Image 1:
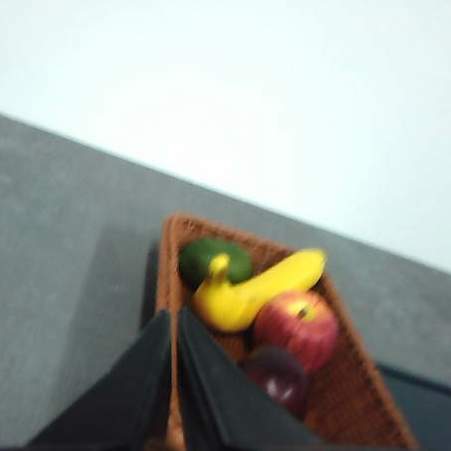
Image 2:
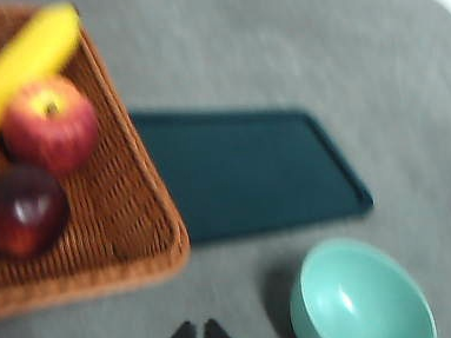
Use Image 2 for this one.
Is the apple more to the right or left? left
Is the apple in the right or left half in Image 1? right
